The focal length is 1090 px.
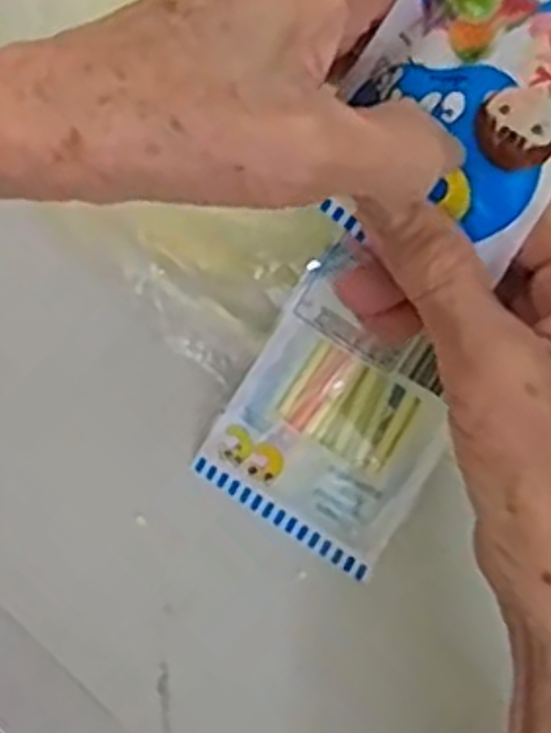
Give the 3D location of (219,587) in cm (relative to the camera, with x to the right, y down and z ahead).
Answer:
(-1.8, 6.8, 35.8)

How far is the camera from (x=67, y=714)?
0.34 m

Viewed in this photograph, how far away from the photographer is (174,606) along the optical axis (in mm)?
355

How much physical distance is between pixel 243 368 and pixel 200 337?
1.7 centimetres

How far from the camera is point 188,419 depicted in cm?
36.5

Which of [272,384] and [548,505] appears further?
[272,384]

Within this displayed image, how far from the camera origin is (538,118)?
262 mm

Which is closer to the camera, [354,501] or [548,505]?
[548,505]

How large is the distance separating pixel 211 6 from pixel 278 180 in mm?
41

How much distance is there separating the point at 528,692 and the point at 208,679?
113mm

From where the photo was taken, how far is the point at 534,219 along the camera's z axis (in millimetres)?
275

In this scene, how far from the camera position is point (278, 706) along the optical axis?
0.35 metres

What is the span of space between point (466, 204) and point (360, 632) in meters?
0.15

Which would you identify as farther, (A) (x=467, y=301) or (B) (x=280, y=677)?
(B) (x=280, y=677)

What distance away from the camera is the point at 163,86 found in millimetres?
226

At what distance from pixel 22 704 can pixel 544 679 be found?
161mm

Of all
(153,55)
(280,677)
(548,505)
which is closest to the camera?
(153,55)

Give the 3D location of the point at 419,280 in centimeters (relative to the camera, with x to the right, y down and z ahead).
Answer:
(3.5, -2.2, 26.8)

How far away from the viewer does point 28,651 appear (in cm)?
35.0

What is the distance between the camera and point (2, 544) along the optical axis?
1.175 ft

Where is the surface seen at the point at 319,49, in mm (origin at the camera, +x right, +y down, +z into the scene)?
(10, -71, 239)

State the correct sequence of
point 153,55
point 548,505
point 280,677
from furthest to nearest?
1. point 280,677
2. point 548,505
3. point 153,55

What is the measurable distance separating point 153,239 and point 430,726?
0.18 meters
